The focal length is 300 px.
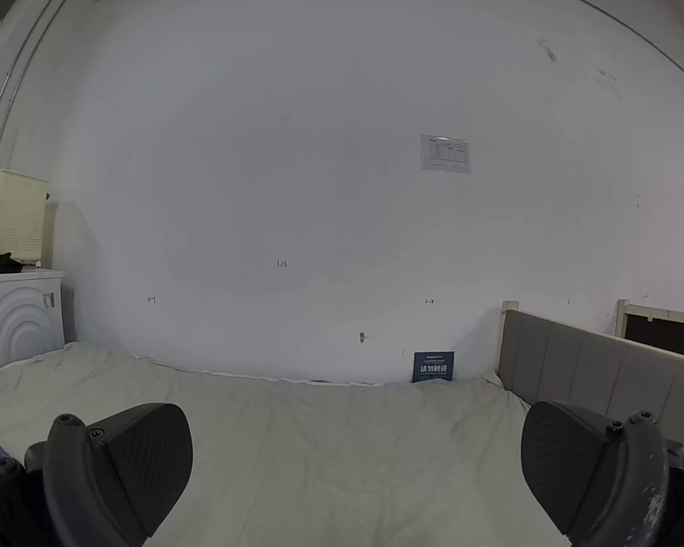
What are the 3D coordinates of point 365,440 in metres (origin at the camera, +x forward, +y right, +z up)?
(0.694, 0.055, -0.440)

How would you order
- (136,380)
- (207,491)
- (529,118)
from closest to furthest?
1. (207,491)
2. (136,380)
3. (529,118)

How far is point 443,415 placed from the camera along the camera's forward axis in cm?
81.5

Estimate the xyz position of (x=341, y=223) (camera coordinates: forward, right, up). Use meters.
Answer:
(1.176, -0.002, 0.200)

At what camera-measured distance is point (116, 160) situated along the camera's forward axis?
1186 millimetres

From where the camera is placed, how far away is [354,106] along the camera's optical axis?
1.156 meters

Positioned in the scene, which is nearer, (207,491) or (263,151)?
(207,491)

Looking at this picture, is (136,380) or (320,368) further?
(320,368)

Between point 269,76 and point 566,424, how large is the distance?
1514mm

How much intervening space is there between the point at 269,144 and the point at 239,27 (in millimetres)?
786

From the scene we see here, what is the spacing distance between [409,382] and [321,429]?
1.809ft

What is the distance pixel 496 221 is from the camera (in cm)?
116.0

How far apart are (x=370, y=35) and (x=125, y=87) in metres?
1.401

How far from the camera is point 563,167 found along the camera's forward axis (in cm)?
113.8

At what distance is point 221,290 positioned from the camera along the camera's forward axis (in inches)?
46.96

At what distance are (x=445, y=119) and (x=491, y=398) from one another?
3.836ft

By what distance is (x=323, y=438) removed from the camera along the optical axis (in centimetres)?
70.3

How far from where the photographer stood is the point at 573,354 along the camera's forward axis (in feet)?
2.058

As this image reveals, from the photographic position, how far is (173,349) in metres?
1.204

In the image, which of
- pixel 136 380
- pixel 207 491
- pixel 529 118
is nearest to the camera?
pixel 207 491

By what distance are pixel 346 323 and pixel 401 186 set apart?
24.03 inches

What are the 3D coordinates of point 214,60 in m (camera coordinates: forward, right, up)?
(1.154, -0.672, 1.066)
